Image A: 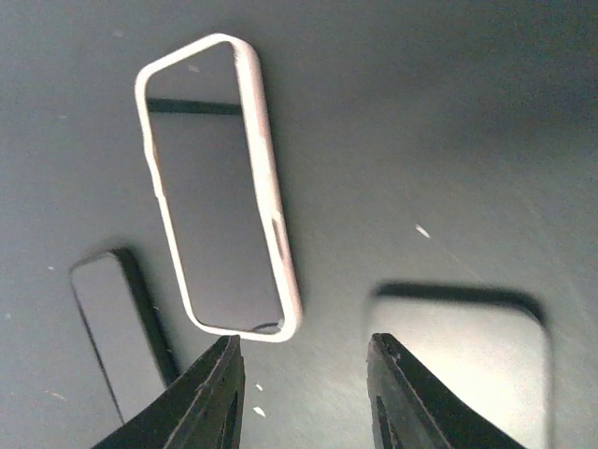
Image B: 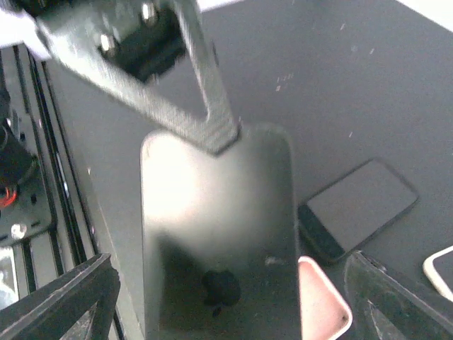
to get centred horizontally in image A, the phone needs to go right.
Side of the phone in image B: right.
